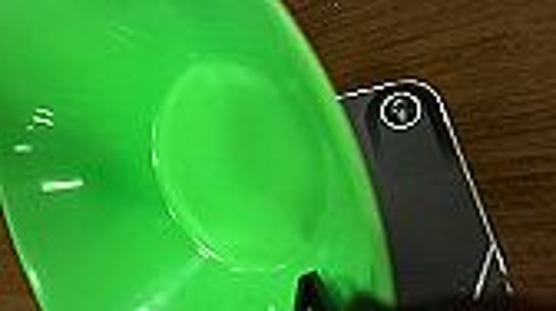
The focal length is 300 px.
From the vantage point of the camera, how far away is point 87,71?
0.161 meters

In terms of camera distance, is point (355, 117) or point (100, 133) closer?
point (100, 133)

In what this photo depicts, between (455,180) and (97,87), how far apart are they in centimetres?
40.6

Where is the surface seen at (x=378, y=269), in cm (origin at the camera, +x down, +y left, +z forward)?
(3.7, -3.3, 9.6)

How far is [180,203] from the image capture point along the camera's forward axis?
18.3cm

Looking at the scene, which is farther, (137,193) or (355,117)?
(355,117)

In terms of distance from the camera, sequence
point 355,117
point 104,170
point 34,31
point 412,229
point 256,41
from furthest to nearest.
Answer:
point 355,117 > point 412,229 > point 104,170 > point 34,31 > point 256,41

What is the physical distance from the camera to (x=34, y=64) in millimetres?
154

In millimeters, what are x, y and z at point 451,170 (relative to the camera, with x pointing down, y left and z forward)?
(20, -230, 395)

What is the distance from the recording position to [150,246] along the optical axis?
178mm

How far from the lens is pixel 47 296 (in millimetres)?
164

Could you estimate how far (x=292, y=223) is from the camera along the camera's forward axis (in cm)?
15.6

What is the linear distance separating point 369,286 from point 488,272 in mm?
337

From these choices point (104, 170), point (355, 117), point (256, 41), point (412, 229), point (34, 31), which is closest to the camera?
point (256, 41)

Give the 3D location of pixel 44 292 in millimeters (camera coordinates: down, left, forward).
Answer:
(76, 128, 164)

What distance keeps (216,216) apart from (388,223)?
1.004ft

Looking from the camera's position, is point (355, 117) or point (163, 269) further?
point (355, 117)

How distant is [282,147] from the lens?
0.151 m

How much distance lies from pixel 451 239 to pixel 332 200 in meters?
0.310

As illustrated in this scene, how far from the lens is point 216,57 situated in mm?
155

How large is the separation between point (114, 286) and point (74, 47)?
0.433ft

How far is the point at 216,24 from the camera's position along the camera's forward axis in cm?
13.1

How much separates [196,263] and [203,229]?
0.066ft
